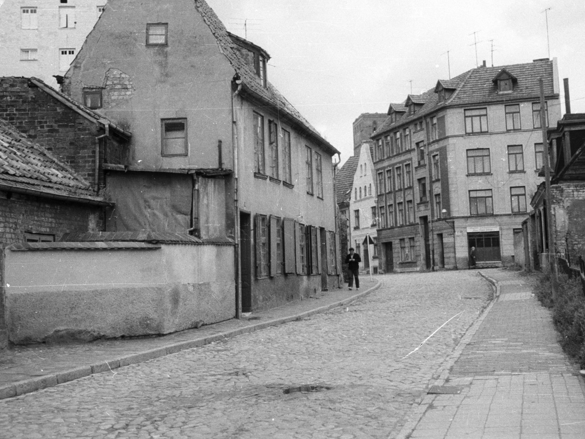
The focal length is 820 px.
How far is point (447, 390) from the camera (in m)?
8.766
